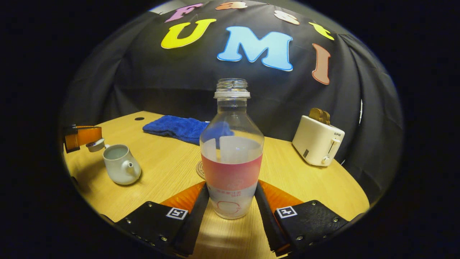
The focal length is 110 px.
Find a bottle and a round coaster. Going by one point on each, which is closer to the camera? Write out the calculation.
Bottle: at (232, 136), depth ≈ 8.9 cm
Round coaster: at (200, 172), depth ≈ 23.2 cm
Compare the depths: 8.9 < 23.2
Answer: bottle
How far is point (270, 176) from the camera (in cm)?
25.6
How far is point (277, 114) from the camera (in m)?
0.500
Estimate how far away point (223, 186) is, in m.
0.097
